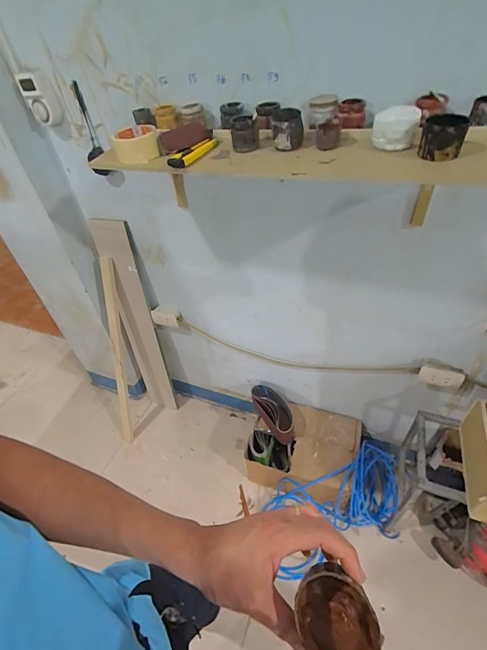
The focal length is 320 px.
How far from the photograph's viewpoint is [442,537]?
119.3 cm

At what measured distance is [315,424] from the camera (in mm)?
1374

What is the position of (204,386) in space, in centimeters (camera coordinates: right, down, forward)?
(-20.2, 31.9, 167.2)

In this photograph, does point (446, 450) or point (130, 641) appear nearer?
point (130, 641)

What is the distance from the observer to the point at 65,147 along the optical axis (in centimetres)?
103.7

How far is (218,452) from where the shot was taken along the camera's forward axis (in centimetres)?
153.2

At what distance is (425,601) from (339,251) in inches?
47.54

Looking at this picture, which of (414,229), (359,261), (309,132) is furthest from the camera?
(359,261)

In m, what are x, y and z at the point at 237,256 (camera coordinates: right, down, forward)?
(-0.021, -0.226, 1.067)

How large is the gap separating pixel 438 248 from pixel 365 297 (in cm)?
23.7

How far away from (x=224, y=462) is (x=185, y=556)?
1.262 m

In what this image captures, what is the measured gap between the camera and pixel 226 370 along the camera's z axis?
1488mm

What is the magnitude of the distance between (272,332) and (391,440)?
2.402 ft

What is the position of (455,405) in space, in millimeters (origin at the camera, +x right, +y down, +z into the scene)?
(736, 280, 1124)

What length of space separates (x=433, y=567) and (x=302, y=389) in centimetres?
76.3

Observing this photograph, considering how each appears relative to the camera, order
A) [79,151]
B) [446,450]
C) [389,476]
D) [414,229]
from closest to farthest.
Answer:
[414,229] → [79,151] → [446,450] → [389,476]

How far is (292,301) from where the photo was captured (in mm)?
1110

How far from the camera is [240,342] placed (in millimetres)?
1336

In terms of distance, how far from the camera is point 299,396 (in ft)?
4.648

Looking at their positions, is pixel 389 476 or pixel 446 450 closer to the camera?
pixel 446 450

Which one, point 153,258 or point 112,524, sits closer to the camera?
point 112,524

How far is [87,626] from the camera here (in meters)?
0.272

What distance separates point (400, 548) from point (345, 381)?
0.652 meters
